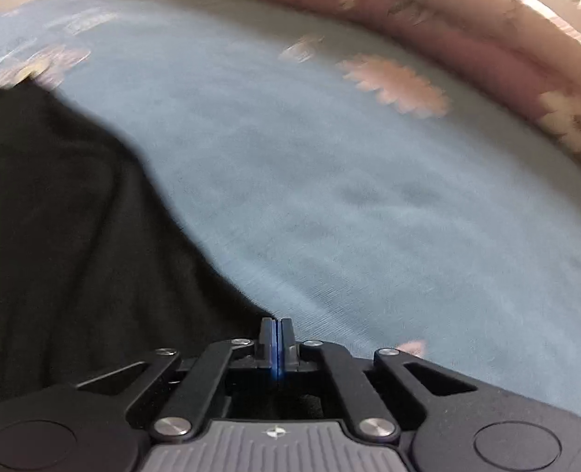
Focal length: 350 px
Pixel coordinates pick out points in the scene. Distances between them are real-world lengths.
Prompt: How long would a straight line from the spot at 233,70 to the spot at 207,237 be?
Response: 231mm.

Prompt: what depth is the spot at 169,152 at
Response: 246mm.

Prompt: Let me know the depth of the spot at 233,70.
Response: 345mm.

Prompt: Estimate the true distance between the spot at 143,163 and the spot at 323,15.
Response: 526mm.

Prompt: What's the distance to the spot at 106,12 from the camera position?
Response: 474mm.

Prompt: In this photo, does the spot at 207,237 lie less than 300mm from the point the shot was taken from?
Response: Yes.

Prompt: Depth of the spot at 143,163 from the viewer?
Response: 226mm.

Prompt: How far apart, point to point, are the spot at 144,194 and the spot at 169,152?
Response: 52mm.

